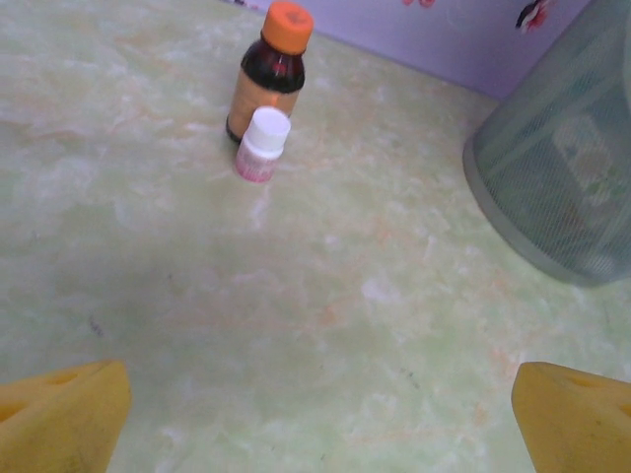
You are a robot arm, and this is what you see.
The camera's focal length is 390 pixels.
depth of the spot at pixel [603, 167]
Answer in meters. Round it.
~0.29 m.
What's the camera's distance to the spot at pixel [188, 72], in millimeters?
~315 mm.
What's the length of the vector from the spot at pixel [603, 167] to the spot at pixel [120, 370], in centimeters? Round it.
~35 cm.
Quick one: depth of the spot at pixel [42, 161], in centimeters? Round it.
~23 cm.
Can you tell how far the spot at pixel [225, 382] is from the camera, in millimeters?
~205 mm.
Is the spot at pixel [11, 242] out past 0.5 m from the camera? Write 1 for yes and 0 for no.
0
